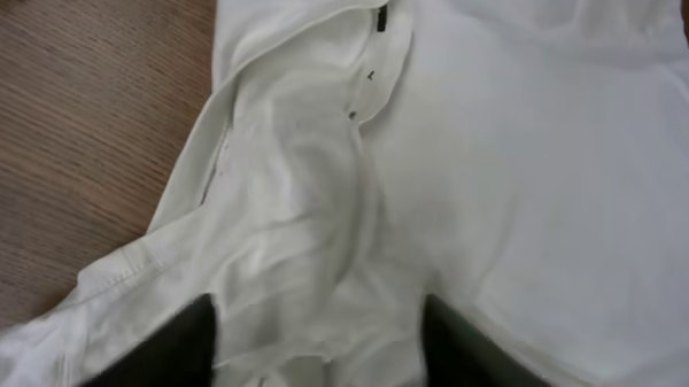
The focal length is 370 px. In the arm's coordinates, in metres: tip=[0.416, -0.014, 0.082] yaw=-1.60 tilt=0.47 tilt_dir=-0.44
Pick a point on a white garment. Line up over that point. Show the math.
White garment: pixel (498, 201)
Where the gripper would land: (288, 253)
Error right in the image ≈ 0.120 m
Error up in the image ≈ 0.021 m
Image right, in the arm's axes = (cos(yaw), sin(yaw)) = (cos(-1.60), sin(-1.60)) = (-0.029, -1.000)
Image up, in the arm's axes = (-sin(yaw), cos(yaw)) = (1.000, -0.029)
Move = error right * image right + error up * image up = 0.120 * (-0.029, -1.000) + 0.021 * (1.000, -0.029) = (0.018, -0.121) m
Goal = tip + move = (0.416, -0.014) + (0.018, -0.121) = (0.434, -0.135) m
Length of the move = sqrt(0.018^2 + (-0.121)^2) = 0.122 m
Lined up already (within 0.02 m)? 0.122 >= 0.02, so no
